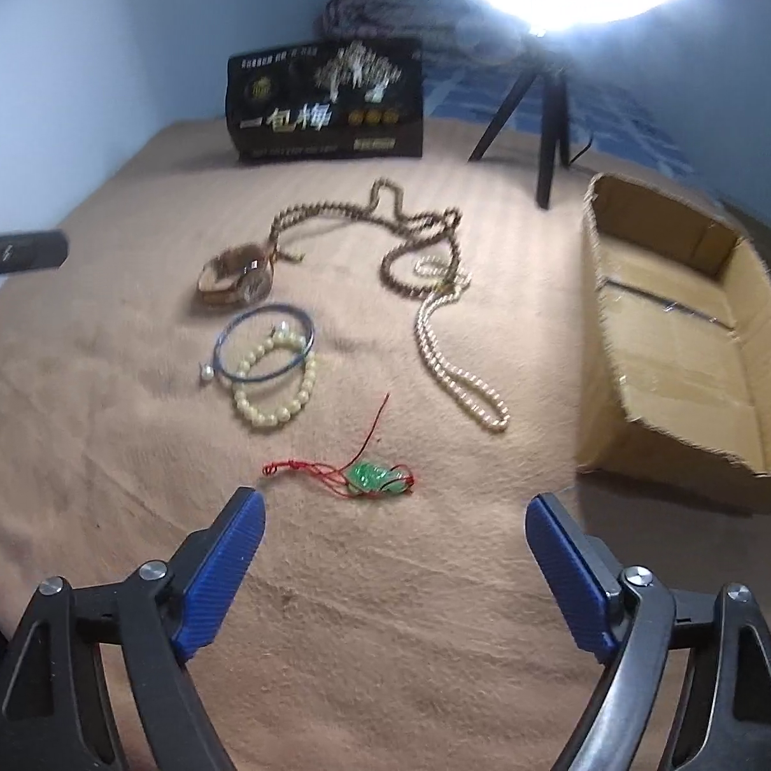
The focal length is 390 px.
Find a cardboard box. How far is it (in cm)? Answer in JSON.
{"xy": [698, 378], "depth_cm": 22.2}
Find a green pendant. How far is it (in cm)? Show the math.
Position in the image: (365, 479)
Opposite edges: (346, 478), (405, 477)
Apparent size = sqrt((405 - 346)^2 + (478 - 477)^2) = 59 px
Real size ≈ 3.1 cm
Depth = focal length * real size / apparent size = 390 * 3.1 / 59 = 20.5 cm
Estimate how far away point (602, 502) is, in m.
0.186
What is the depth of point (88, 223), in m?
0.386
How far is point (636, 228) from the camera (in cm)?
29.6
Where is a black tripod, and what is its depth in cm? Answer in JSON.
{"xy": [556, 91], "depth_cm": 28.7}
